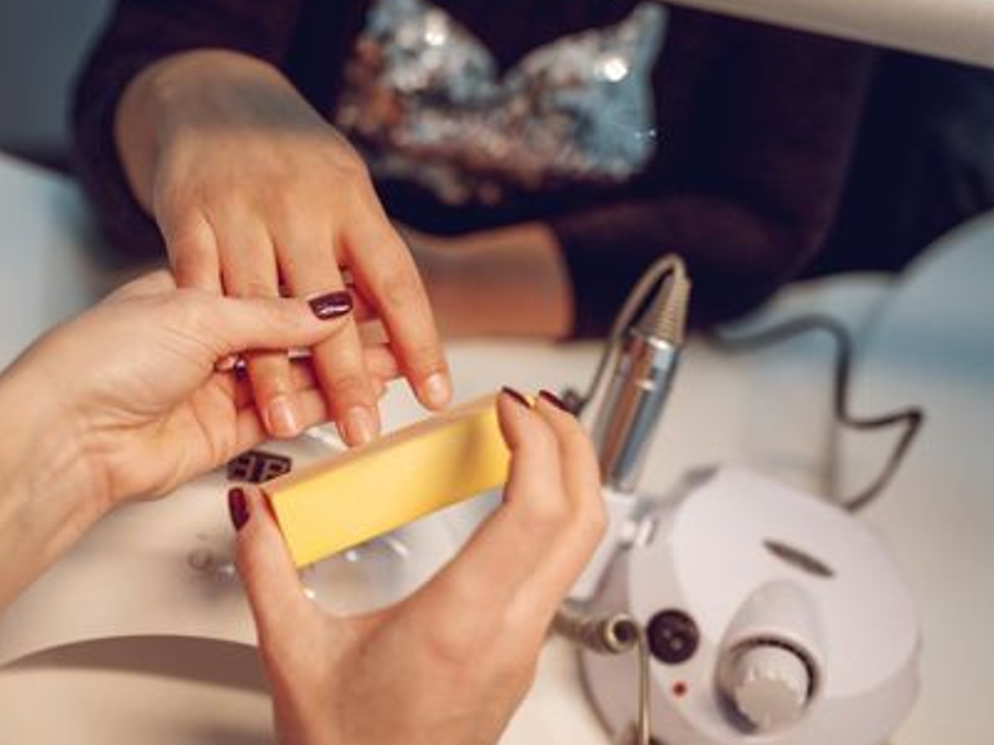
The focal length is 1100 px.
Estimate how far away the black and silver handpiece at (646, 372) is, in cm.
48.0
